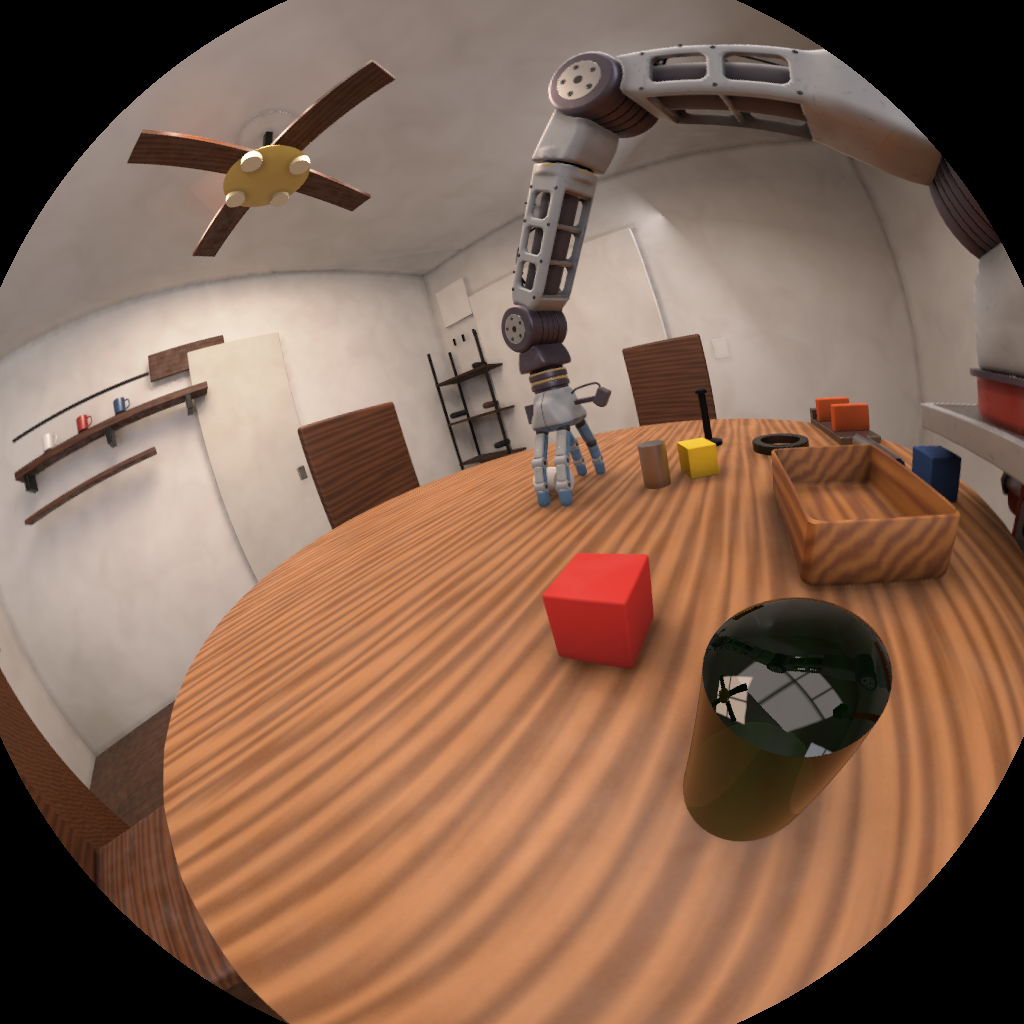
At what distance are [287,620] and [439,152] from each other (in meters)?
2.493

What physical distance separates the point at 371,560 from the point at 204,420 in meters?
2.176

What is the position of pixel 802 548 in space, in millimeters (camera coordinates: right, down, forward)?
(198, 25, 168)

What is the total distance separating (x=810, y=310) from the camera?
4.593 ft

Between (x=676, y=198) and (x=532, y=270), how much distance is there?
2.646m

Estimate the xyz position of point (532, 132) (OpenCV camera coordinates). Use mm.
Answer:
(127, -2353, 1118)

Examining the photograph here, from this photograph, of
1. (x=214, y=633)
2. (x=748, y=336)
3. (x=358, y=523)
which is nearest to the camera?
(x=214, y=633)

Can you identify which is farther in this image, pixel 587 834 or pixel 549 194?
pixel 549 194

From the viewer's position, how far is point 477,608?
28.1 centimetres

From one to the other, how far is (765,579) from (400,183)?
8.856 feet

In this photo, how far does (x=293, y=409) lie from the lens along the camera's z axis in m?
2.040

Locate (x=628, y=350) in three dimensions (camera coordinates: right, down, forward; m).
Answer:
(0.622, -0.863, 1.585)

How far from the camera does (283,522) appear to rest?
1.992m

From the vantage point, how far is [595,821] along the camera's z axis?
0.303 ft

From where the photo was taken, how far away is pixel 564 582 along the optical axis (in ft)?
0.622

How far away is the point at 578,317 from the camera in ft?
7.803

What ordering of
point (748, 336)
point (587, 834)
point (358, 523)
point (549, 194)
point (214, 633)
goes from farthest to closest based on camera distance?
point (748, 336), point (358, 523), point (214, 633), point (549, 194), point (587, 834)

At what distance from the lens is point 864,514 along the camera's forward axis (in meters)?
0.192

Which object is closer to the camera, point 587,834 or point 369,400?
point 587,834

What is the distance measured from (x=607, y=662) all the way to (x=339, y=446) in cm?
119.3

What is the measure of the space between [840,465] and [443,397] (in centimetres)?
347.9

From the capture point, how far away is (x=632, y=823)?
0.086 m

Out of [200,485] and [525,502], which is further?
[200,485]
